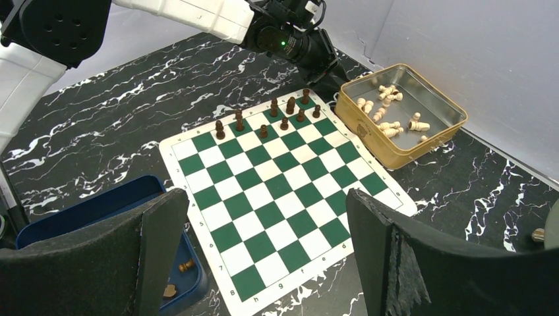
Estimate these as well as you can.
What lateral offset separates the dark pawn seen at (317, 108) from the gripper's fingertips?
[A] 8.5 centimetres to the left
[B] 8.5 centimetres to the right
B
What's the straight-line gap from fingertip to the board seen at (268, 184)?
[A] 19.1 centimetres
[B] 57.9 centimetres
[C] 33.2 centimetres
C
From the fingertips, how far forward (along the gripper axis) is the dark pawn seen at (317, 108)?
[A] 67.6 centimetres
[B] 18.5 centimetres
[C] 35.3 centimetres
C
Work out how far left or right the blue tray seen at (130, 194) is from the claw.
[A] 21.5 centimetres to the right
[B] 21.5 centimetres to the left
B
